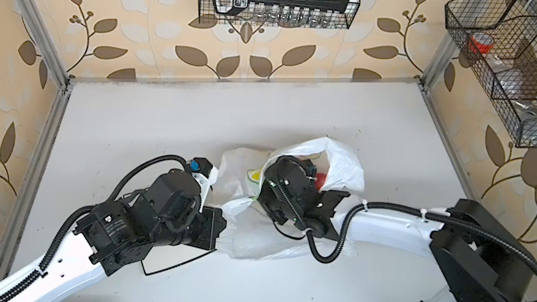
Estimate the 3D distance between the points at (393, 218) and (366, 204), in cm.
4.7
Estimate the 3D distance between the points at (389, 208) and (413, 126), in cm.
64.2
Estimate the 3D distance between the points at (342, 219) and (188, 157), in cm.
27.6
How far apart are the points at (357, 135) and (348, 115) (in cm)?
10.4
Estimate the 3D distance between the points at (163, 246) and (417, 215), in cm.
36.0
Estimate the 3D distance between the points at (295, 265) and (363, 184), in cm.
20.6
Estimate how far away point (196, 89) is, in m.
1.22
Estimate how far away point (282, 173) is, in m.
0.70
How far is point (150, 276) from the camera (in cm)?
83.9
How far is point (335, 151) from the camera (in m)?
0.73
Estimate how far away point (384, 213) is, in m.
0.56
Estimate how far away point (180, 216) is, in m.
0.55
